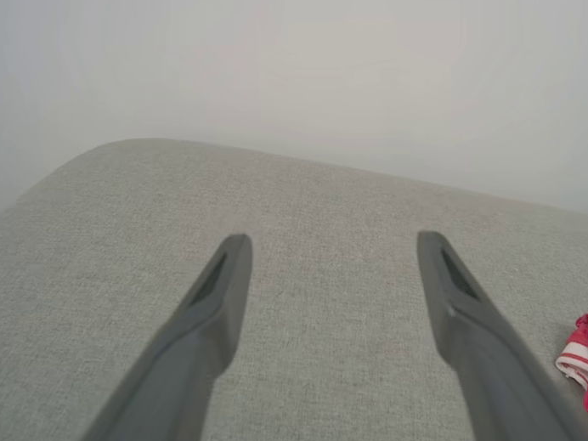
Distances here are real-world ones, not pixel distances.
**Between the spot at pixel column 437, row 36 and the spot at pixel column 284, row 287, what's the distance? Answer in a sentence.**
The straight-line distance between the spot at pixel column 437, row 36 and the spot at pixel column 284, row 287 is 427mm.

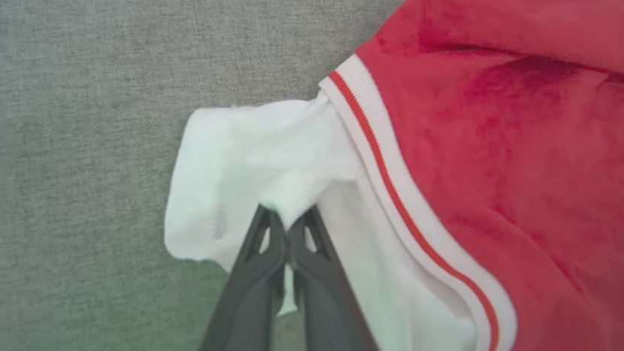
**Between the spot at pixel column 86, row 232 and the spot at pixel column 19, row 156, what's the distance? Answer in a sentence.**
The straight-line distance between the spot at pixel column 86, row 232 and the spot at pixel column 19, row 156 is 35mm.

